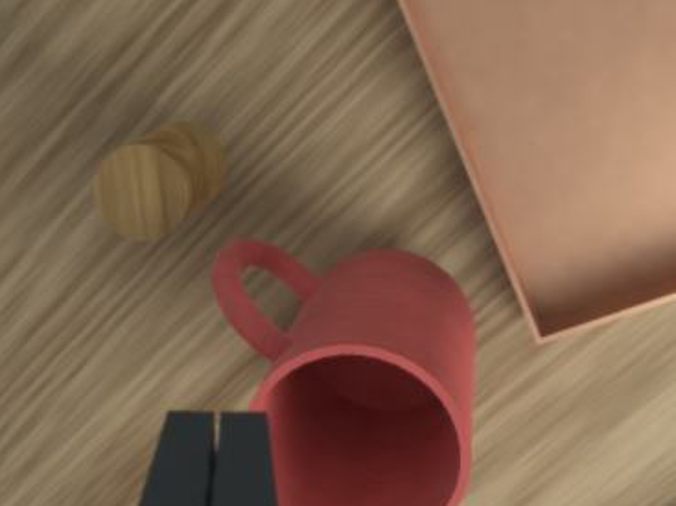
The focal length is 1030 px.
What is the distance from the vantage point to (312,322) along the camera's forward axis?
1.116 ft

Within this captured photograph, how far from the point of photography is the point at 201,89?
1.322 ft

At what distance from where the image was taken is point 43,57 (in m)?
0.408

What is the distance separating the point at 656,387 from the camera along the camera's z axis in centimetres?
41.0

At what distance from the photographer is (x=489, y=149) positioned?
0.391m

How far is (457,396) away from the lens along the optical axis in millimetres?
315

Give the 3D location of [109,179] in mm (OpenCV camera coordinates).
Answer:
(-80, -26, 360)

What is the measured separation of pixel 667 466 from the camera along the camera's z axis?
41.8 cm

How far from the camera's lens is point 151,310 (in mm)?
431
